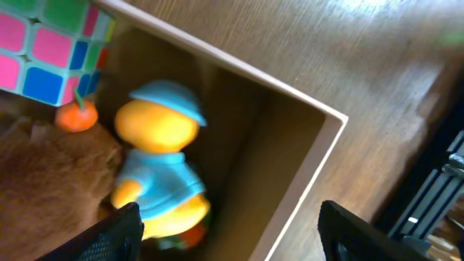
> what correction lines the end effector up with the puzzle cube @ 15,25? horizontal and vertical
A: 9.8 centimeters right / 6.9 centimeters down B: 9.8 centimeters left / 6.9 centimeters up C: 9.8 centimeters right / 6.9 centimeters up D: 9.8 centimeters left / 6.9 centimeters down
B
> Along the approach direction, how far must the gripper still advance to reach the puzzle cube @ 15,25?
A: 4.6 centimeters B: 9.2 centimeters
A
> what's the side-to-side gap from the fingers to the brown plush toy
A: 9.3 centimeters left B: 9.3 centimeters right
A
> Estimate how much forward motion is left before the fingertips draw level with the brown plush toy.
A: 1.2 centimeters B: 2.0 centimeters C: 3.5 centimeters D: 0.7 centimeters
C
